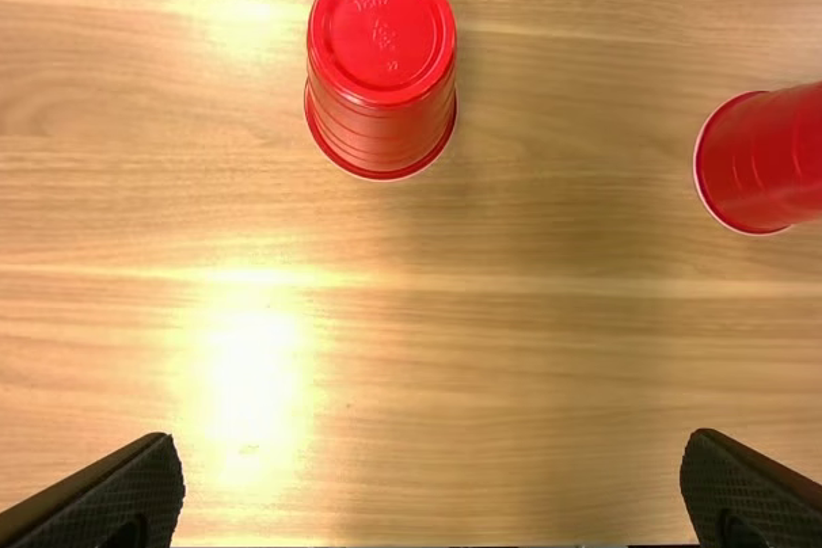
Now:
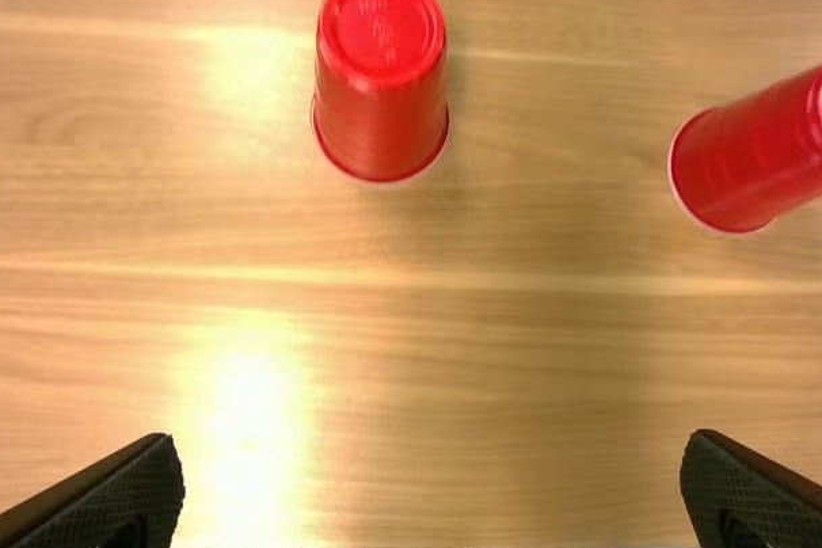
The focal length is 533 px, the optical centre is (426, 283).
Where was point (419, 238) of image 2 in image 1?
[423, 237]
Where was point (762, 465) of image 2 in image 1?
on the gripper
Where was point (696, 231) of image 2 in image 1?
[718, 229]
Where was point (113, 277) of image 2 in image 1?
[100, 280]
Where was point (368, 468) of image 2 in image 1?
[369, 471]
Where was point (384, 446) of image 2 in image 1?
[385, 450]
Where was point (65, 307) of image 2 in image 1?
[52, 311]
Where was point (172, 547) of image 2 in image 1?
[173, 545]
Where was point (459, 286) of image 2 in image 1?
[464, 289]
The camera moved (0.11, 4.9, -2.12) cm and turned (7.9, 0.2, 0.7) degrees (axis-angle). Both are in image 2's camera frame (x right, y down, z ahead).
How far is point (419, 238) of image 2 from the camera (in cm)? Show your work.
In image 1: (423, 237)
Lens distortion: small
Corrected for the turn = (423, 237) rotated by (-7.9, -0.2, -0.7) degrees = (421, 311)
Shift in y = 311 - 238 = 73 px
Pixels from centre = 311 - 283 = 28 px
Depth = (focal length * move down - pixels from centre * move ahead) / shift = (533 * 4.9 - 28 * (-2.12)) / 73 = (2611.7 - (-59.36)) / 73 = 2671.06 / 73 = 36.6 cm
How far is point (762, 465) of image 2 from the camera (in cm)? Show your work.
In image 1: it moves with the camera, so can't triangulate
Estimated depth ≈ 7.0 cm
